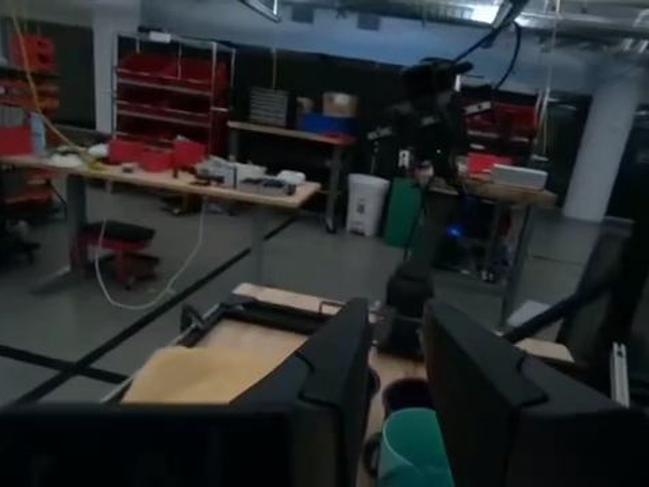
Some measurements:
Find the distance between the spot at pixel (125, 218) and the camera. In camera coordinates, the spot at pixel (125, 218) has a depth of 4.24 m.
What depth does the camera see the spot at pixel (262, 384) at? The estimated depth of the spot at pixel (262, 384) from the camera is 0.07 m.
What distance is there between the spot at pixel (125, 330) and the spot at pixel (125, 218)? The real-world distance between the spot at pixel (125, 330) and the spot at pixel (125, 218) is approximately 2.08 m.
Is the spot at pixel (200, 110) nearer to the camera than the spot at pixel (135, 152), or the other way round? Between the spot at pixel (135, 152) and the spot at pixel (200, 110), the one that comes first in depth is the spot at pixel (135, 152).
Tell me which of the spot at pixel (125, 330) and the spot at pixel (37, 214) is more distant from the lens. Depth comparison of the spot at pixel (125, 330) and the spot at pixel (37, 214): the farther is the spot at pixel (37, 214).
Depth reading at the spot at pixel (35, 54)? In this image, the depth of the spot at pixel (35, 54) is roughly 3.60 m.
